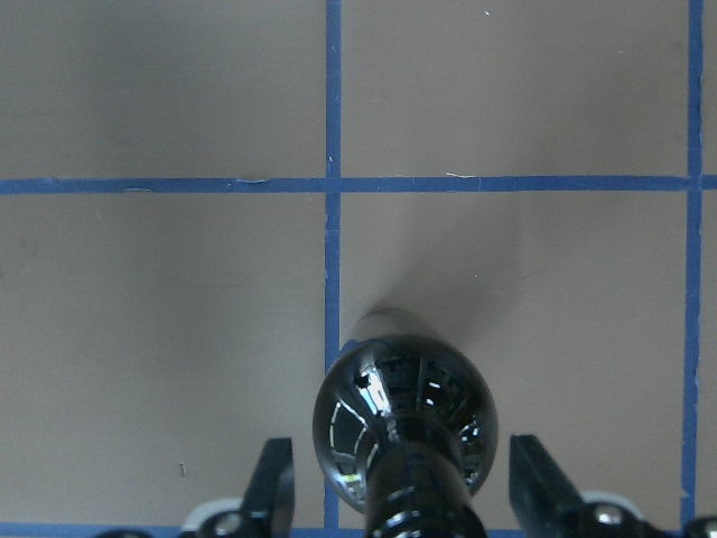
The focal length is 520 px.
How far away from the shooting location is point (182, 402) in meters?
0.355

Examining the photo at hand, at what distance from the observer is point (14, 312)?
35.7 centimetres

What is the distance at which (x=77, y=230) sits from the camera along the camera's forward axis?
1.164 feet

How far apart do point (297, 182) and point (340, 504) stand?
0.721 ft

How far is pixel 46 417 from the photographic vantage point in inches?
14.08

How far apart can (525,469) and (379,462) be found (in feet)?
0.182

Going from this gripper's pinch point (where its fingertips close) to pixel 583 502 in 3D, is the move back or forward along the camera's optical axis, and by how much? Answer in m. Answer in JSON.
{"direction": "back", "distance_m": 0.046}

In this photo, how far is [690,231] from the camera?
13.57 inches

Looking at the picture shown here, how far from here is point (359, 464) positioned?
0.192 m

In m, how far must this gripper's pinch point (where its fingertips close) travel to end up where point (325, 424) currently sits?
0.056

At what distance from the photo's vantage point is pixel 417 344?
217mm

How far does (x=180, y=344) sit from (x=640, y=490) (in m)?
0.327

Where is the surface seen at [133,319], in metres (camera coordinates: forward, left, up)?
(0.355, 0.159, -0.037)

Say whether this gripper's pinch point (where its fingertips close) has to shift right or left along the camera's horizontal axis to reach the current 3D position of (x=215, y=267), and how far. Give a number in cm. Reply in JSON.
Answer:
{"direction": "left", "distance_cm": 11.3}

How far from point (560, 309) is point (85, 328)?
0.324m

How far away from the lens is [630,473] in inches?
13.72

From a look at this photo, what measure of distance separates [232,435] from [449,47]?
0.301m

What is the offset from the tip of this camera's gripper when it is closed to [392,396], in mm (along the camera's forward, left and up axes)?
(42, 0, 9)

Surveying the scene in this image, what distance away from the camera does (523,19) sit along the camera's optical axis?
0.345 meters

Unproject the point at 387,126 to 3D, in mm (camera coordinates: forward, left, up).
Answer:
(348, -15, 94)

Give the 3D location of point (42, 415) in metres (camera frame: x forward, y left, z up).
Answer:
(0.358, 0.225, -0.104)

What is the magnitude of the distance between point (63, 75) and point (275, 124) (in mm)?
150
